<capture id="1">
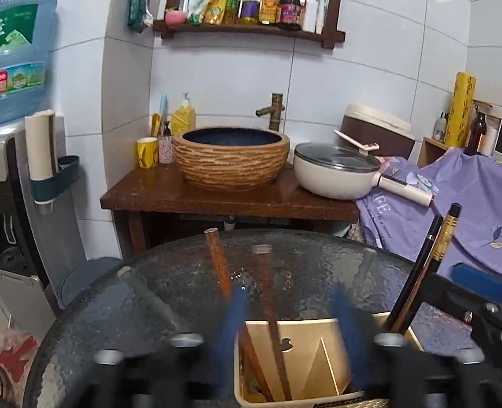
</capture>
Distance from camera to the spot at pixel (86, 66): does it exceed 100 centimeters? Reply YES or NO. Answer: NO.
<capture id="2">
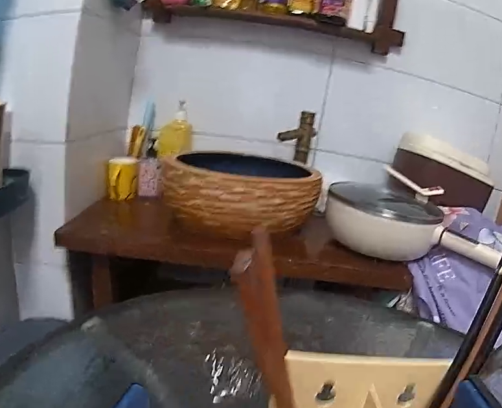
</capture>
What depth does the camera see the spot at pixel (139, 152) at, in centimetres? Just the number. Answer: 115.3
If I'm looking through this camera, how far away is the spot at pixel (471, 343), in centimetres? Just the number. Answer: 22.9
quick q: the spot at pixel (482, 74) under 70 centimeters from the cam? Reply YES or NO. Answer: NO.
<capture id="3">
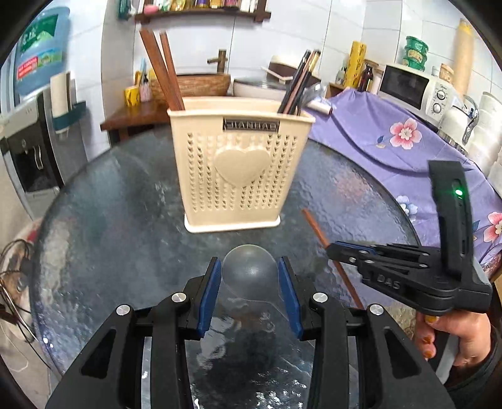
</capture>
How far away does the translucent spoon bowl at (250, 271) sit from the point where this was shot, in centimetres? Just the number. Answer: 12.6
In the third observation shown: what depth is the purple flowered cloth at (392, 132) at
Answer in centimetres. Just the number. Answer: 63.3
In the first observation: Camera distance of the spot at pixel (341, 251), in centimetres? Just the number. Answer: 56.4
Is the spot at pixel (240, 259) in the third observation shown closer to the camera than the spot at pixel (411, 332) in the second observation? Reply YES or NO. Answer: YES.
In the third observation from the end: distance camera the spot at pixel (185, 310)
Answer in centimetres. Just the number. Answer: 39.4
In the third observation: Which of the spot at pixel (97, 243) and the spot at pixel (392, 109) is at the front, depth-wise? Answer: spot at pixel (97, 243)
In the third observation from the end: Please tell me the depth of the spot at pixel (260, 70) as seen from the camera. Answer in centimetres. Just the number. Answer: 102.0
